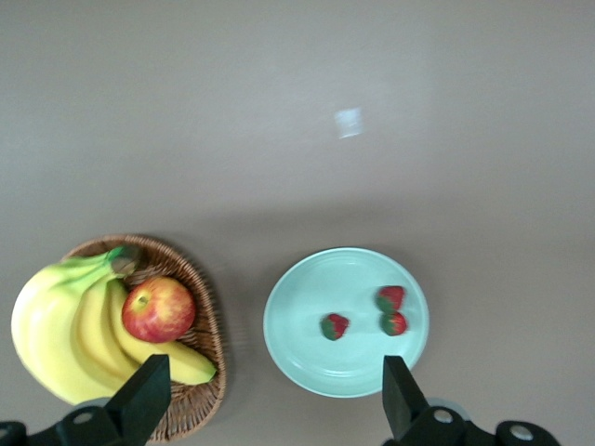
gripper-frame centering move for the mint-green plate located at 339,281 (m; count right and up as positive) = [0.06, -0.03]
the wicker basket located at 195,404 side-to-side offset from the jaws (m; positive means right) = -0.13
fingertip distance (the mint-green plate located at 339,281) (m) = 0.29
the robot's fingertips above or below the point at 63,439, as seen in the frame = above
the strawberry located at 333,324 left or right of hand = right
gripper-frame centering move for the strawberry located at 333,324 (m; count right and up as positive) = [0.05, -0.08]
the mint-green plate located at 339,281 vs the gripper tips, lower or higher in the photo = higher
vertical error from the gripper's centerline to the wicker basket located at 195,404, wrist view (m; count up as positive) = -0.20
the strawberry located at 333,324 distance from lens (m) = 0.43
